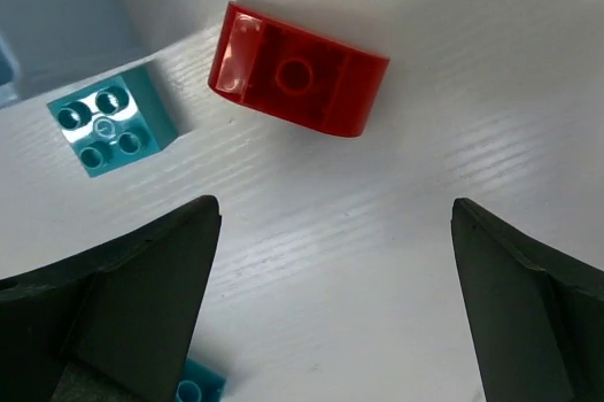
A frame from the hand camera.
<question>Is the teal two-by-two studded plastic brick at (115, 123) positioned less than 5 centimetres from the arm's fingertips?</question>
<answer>No.</answer>
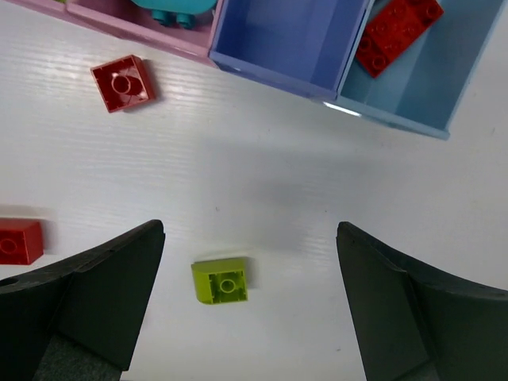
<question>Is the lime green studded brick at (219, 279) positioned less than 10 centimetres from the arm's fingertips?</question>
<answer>No.</answer>
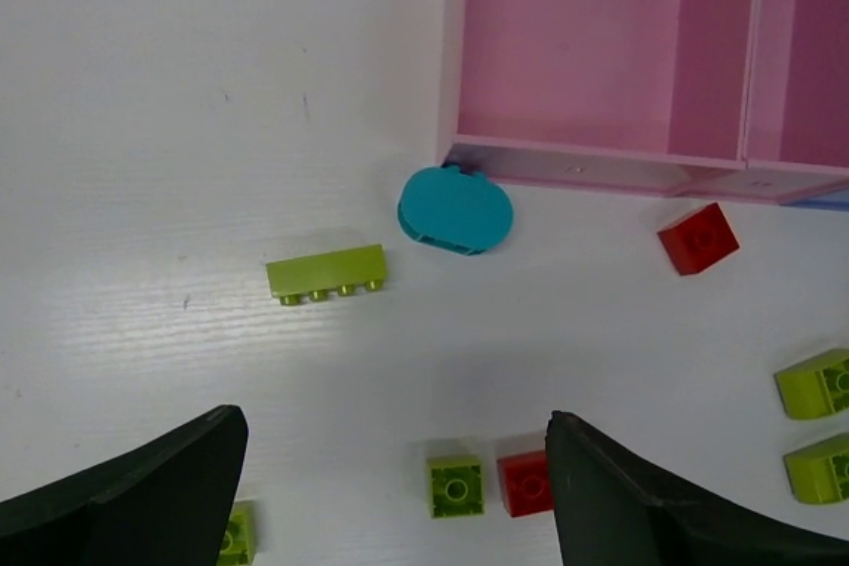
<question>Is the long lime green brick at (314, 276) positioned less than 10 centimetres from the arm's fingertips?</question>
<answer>No.</answer>
